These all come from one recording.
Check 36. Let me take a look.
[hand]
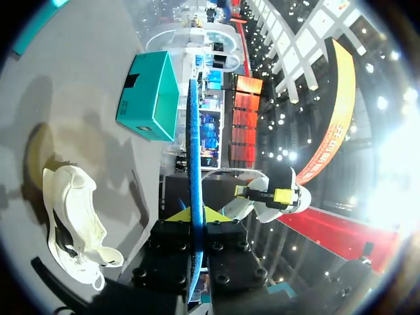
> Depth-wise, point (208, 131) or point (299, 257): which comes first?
point (299, 257)
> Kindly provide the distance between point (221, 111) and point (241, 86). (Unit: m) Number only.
1.96
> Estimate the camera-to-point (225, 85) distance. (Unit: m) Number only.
7.16
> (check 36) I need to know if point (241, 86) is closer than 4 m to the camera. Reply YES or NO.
NO.
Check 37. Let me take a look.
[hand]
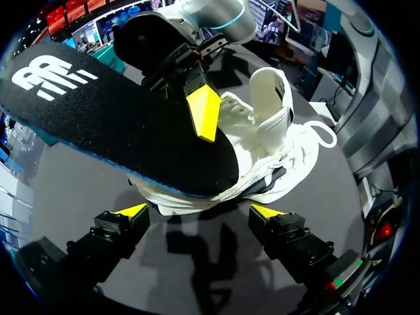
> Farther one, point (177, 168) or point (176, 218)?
point (176, 218)
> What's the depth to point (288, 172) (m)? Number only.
0.16
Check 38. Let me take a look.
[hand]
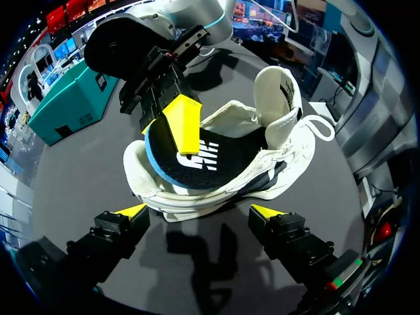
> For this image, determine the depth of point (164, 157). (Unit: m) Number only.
0.09
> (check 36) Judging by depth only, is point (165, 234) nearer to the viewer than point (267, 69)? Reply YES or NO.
YES.
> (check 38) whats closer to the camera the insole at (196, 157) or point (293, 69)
insole at (196, 157)
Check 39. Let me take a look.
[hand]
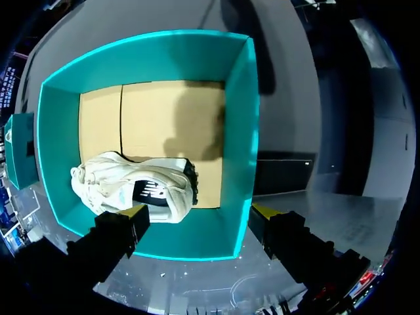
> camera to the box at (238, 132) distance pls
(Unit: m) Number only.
0.18
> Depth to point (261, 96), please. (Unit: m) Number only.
0.26
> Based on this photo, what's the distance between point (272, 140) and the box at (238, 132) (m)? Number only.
0.14
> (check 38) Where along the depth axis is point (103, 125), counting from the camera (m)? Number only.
0.28
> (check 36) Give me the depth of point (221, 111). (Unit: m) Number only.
7.19
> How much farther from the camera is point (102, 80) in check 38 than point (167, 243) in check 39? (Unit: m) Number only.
0.09
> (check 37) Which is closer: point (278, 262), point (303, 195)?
point (278, 262)
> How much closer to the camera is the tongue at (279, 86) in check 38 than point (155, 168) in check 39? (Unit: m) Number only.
0.12
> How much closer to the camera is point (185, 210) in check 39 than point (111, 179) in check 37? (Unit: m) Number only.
0.04
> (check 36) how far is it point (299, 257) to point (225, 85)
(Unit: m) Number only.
9.25
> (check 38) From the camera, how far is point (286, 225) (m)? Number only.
0.06
